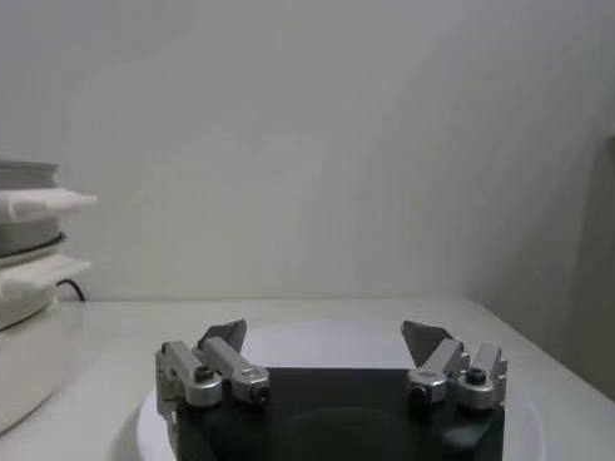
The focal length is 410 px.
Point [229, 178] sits 26.3 in from the camera.
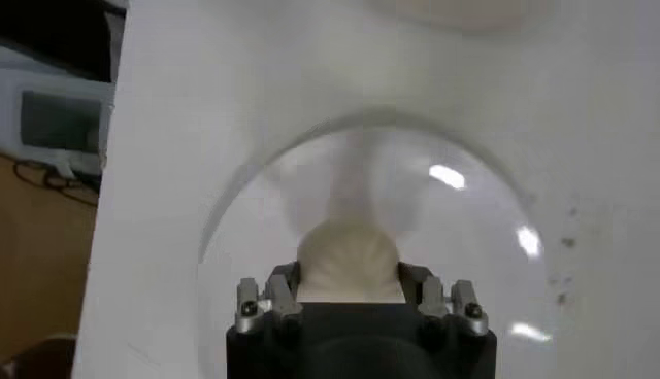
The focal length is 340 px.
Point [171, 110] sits 11.7 in from the camera.
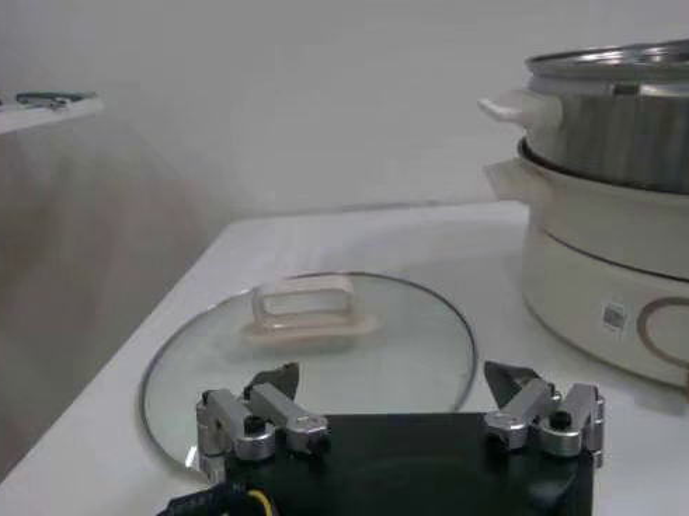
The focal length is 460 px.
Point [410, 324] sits 17.1 in from the camera.
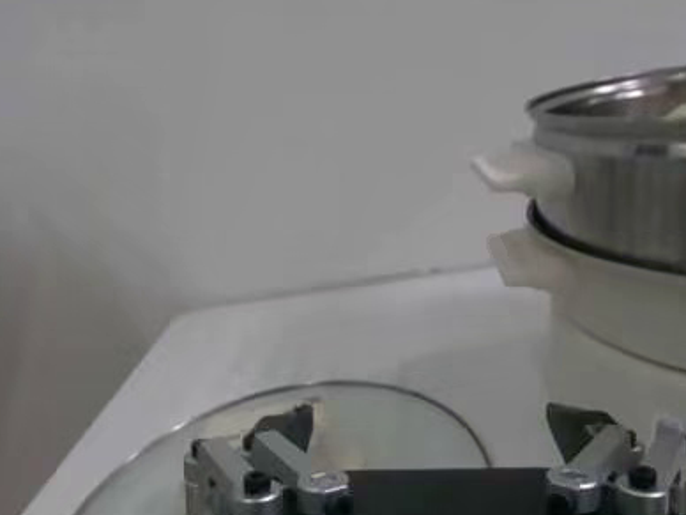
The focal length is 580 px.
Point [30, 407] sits 32.3 in from the camera.
